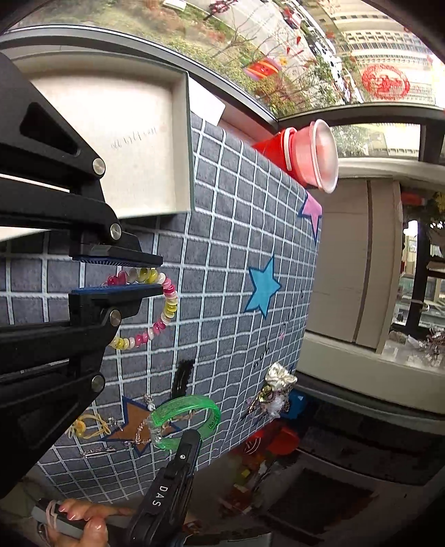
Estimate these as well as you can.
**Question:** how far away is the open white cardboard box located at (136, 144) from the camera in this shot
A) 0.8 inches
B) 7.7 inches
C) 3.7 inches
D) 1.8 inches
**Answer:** B

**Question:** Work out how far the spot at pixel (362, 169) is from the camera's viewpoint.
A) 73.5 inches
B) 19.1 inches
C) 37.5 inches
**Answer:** C

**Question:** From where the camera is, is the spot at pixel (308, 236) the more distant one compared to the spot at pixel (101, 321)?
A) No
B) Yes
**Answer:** B

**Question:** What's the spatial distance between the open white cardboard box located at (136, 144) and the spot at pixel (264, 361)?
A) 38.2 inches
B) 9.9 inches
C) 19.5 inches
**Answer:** C

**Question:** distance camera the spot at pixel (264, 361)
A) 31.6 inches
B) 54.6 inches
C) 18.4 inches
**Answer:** C

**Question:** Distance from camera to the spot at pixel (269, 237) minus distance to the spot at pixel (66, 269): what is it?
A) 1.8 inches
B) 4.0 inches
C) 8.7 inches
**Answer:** C

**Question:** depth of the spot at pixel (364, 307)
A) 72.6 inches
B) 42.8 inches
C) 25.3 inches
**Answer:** B

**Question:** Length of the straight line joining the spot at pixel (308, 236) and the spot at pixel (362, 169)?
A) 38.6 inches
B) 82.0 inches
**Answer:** A

